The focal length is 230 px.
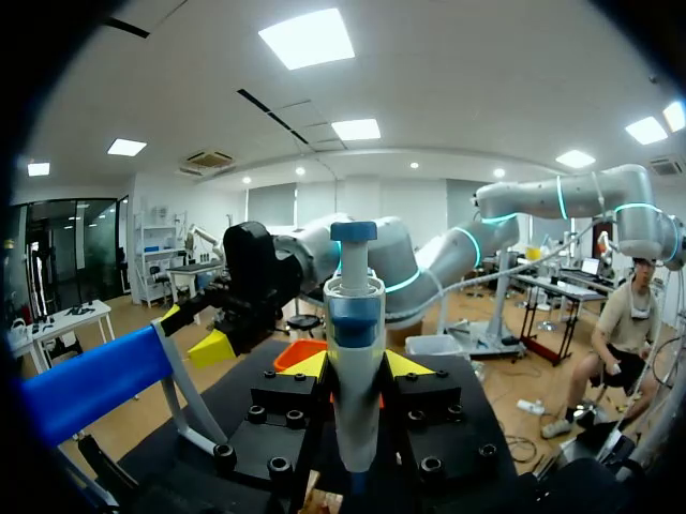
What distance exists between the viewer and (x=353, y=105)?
6.908 feet

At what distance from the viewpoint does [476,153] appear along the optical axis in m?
3.094

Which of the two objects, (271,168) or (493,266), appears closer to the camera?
(271,168)

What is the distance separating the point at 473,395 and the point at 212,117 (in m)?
3.222

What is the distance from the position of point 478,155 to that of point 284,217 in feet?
15.722

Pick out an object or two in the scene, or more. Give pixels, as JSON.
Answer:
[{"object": "pipette", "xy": [354, 343]}]

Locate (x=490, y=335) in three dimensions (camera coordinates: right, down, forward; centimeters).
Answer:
(147.2, 73.7, 206.2)

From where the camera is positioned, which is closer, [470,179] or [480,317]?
[480,317]

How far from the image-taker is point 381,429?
0.369 m

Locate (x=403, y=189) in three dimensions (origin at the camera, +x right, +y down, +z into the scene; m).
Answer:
(1.164, -1.842, 5.030)

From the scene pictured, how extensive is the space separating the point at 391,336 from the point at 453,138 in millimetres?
2931

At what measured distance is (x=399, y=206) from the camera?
201.05 inches

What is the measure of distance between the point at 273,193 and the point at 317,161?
2.391m

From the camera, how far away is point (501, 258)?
2032 mm

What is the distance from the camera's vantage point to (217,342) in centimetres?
15.9

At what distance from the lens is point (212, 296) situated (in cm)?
25.1

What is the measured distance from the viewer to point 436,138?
2882 millimetres

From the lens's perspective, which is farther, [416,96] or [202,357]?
[416,96]
